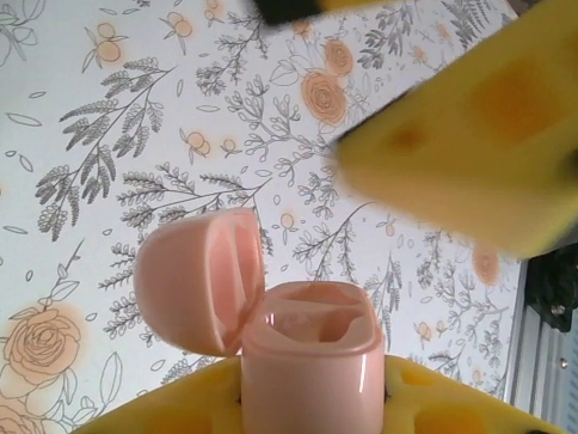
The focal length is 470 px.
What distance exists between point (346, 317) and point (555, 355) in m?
0.444

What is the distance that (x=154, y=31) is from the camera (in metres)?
0.250

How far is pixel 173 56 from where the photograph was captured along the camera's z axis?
253 mm

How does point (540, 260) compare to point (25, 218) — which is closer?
point (25, 218)

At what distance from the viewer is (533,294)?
0.421 m

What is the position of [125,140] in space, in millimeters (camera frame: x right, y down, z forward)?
(-79, -37, 227)

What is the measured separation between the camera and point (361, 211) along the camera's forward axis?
0.314 meters

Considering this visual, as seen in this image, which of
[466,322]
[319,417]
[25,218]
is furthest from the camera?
[466,322]

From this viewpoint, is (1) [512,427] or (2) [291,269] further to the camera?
(2) [291,269]

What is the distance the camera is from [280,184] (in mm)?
277

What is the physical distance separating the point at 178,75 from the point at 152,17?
34 millimetres

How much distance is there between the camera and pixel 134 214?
22.2 cm

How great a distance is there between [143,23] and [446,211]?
0.228 metres

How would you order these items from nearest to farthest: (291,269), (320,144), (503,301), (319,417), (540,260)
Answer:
(319,417), (291,269), (320,144), (503,301), (540,260)

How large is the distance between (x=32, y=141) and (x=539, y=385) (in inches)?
16.75

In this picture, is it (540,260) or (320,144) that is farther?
(540,260)

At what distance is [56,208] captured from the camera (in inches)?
7.95

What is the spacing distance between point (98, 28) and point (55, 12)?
19mm

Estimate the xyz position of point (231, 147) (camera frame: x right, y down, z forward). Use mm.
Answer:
(-32, -39, 262)

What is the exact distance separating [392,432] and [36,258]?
0.578 feet

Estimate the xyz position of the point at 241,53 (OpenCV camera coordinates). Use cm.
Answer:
(-2.9, -9.9, 28.2)

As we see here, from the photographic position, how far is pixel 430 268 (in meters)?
0.344

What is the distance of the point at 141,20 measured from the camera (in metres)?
0.246
